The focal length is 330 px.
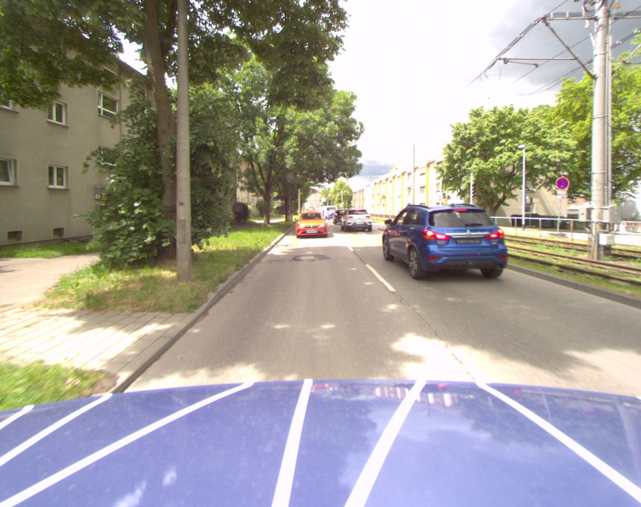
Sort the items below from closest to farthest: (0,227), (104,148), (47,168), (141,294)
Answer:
1. (141,294)
2. (0,227)
3. (47,168)
4. (104,148)

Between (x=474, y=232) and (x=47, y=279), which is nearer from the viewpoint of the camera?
(x=474, y=232)

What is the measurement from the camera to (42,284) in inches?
282

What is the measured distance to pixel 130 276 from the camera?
7.32m

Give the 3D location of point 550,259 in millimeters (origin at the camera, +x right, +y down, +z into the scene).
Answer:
(7333, 152, 11085)

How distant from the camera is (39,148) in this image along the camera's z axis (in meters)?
12.5

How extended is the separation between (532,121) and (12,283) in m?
36.9

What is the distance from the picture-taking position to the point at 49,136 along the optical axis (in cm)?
1287

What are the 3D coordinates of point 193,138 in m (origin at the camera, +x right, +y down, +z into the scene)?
(-2.95, -2.66, 7.37)

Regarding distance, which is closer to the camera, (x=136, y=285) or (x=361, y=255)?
(x=136, y=285)

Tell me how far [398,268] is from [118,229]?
22.4 feet

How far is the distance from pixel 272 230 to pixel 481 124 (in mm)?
22854

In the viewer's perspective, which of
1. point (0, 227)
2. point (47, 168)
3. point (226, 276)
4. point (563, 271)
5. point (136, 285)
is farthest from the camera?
point (47, 168)

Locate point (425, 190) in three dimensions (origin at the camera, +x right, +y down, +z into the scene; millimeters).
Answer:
(15140, -9213, 48528)

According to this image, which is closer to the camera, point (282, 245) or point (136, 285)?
point (136, 285)

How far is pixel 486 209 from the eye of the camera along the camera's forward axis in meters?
35.4

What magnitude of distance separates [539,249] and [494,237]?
8.87 metres

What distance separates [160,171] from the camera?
7888mm

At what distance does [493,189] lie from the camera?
111ft

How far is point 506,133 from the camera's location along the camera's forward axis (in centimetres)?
3010

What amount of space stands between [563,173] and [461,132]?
937 centimetres

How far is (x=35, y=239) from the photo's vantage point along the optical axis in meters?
12.8

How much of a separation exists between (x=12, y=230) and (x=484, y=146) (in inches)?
1328
